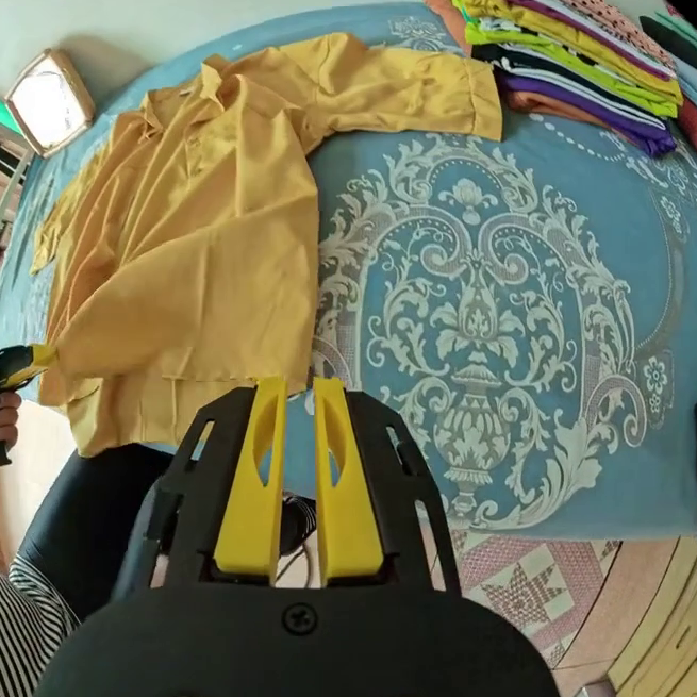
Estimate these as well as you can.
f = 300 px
Prompt: is the camera less than 10cm away from the spot at 295,371
Answer yes or no.
Response: no

Prompt: is the camera less than 60cm away from the spot at 435,431
Answer yes or no.
Response: yes

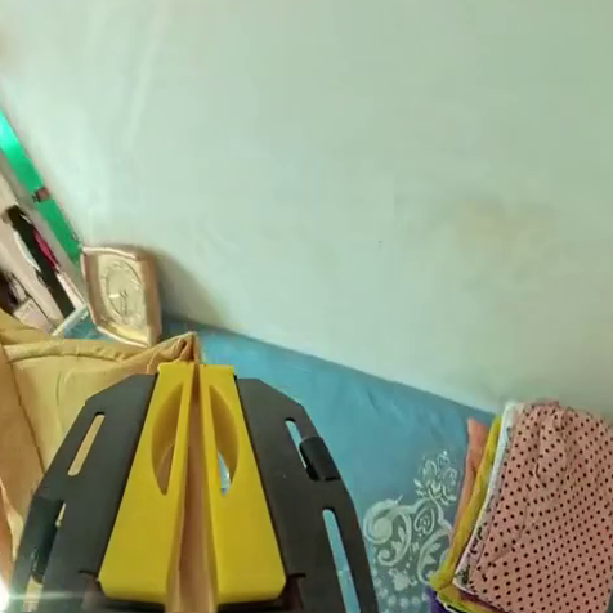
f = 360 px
Prompt: is the camera less than 86cm away from the spot at 72,246
Answer yes or no.
Response: no

Prompt: is the camera less than 40cm away from the spot at 419,598
Answer yes or no.
Response: no

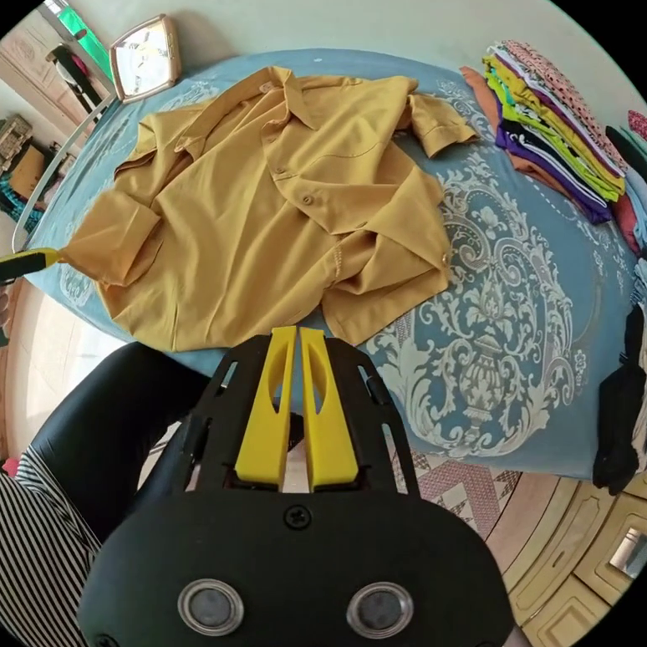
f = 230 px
Prompt: is the camera less than 55cm away from the spot at 466,257
Answer yes or no.
Response: yes

Prompt: is the camera less than 20cm away from the spot at 210,275
Answer yes or no.
Response: no

